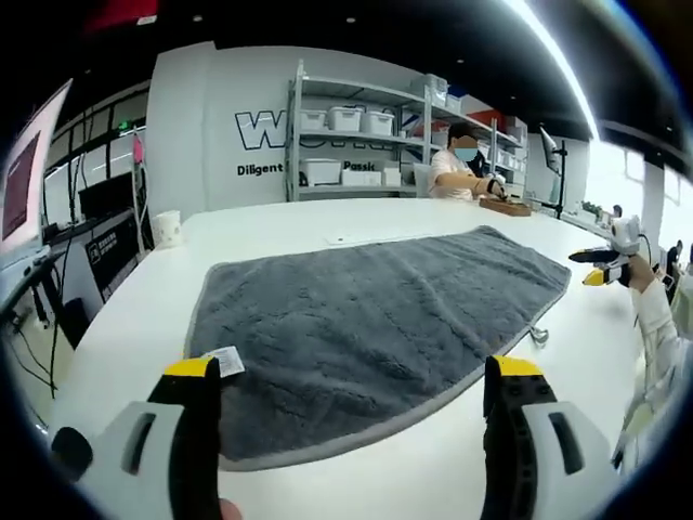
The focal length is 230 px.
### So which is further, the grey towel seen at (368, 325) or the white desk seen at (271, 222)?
the white desk

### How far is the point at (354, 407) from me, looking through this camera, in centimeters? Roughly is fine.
14 cm

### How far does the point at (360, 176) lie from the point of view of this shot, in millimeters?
2378 mm

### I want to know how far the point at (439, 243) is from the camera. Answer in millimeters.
495 mm

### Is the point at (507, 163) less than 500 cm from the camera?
yep

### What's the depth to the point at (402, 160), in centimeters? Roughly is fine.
300 cm

